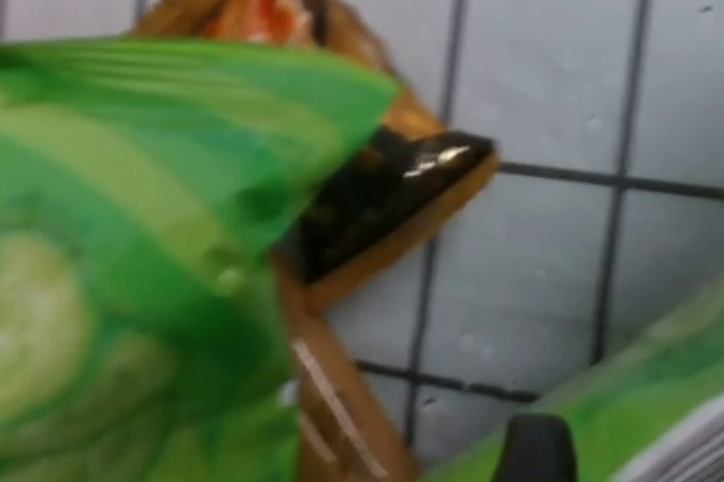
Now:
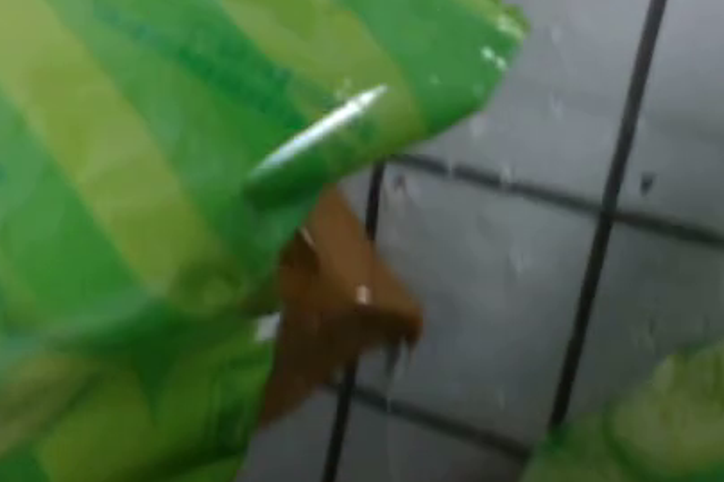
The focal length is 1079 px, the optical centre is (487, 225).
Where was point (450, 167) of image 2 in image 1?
[466, 385]
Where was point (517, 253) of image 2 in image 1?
hidden
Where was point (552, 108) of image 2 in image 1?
[543, 329]
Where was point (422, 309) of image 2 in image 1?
out of view
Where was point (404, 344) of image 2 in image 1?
out of view
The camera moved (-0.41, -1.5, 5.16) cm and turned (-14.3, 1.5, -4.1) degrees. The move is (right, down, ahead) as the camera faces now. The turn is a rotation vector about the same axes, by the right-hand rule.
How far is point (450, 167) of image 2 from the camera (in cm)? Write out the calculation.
Match in image 1: (466, 385)
Lens distortion: small
Without the rotation = (466, 385) rotated by (14.3, -1.5, 4.1) degrees = (436, 111)
Disparity in y = 111 - 167 = -56 px
Pixels from centre = 111 - 225 = -114 px
Depth = (focal length × move down - pixels from centre × move ahead) / disparity = (1079 × (-1.5) - (-114) × 5.16) / (-56) = (-1618.5 - (-588.24)) / (-56) = -1030.26 / (-56) = 18.4 cm
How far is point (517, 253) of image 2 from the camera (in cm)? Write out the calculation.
Match in image 1: hidden, so can't triangulate
Depth by eye ≈ 18.1 cm
